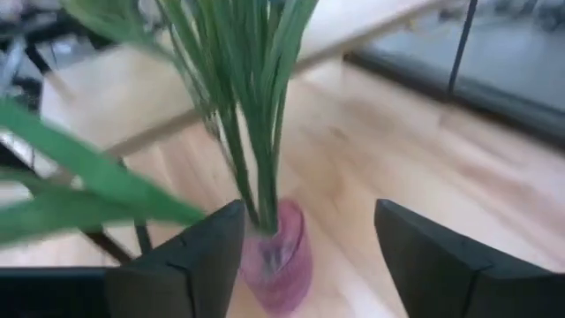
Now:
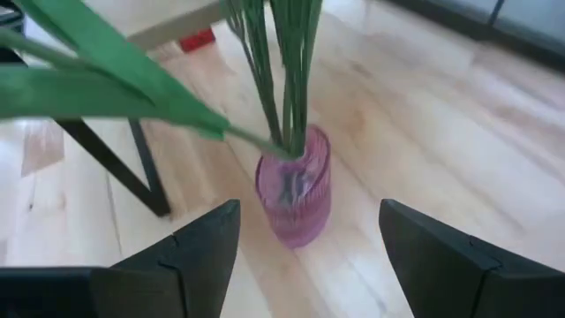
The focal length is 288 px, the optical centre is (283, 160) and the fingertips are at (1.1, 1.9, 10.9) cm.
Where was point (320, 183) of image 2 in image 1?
[297, 255]
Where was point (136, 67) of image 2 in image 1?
[123, 184]
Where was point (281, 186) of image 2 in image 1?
[261, 262]
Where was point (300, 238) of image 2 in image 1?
[283, 306]
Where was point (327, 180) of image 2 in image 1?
[303, 251]
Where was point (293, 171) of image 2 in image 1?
[271, 248]
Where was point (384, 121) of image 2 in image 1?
[362, 184]
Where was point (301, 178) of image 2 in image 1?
[279, 253]
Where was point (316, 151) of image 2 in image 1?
[290, 226]
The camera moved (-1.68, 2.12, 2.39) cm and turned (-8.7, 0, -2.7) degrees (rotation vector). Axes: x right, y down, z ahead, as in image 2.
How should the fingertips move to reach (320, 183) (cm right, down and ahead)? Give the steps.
Same point in image 1: (297, 255)
Lens distortion: small
Corrected for the turn = (297, 255) rotated by (8.7, 0, 2.7) degrees = (293, 209)
Parallax in x = 293 - 320 = -27 px
Pixels from centre = 293 - 283 = 10 px
Depth = (focal length × move right - pixels from centre × move ahead) / parallax = (288 × (-1.68) - 10 × 2.39) / (-27) = (-483.84 - 23.9) / (-27) = -507.74 / (-27) = 18.8 cm
Right of the camera = (x - centre x) × depth / focal length = (320 - 283) × 18.8 / 288 = 2.4 cm
Down from the camera = (y - centre y) × depth / focal length = (183 - 160) × 18.8 / 288 = 1.5 cm
Offset = (right, down, depth) - fingertips = (2.4, 1.5, 18.8) - (1.1, 1.9, 10.9) = (1.3, -0.4, 7.9) cm
Between the fingers? no
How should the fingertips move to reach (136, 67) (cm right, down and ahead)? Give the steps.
Same point in image 1: (123, 184)
Lens distortion: small
Corrected for the turn = (123, 184) rotated by (8.7, 0, 2.7) degrees = (123, 133)
Parallax in y = 133 - 67 = 66 px
Pixels from centre = 133 - 160 = -27 px
Depth = (focal length × move down - pixels from centre × move ahead) / parallax = (288 × 2.12 - (-27) × 2.39) / 66 = (610.56 - (-64.53)) / 66 = 675.09 / 66 = 10.2 cm
Right of the camera = (x - centre x) × depth / focal length = (136 - 283) × 10.2 / 288 = -5.2 cm
Down from the camera = (y - centre y) × depth / focal length = (67 - 160) × 10.2 / 288 = -3.3 cm
Offset = (right, down, depth) - fingertips = (-5.2, -3.3, 10.2) - (1.1, 1.9, 10.9) = (-6.3, -5.2, -0.7) cm
Between the fingers? no
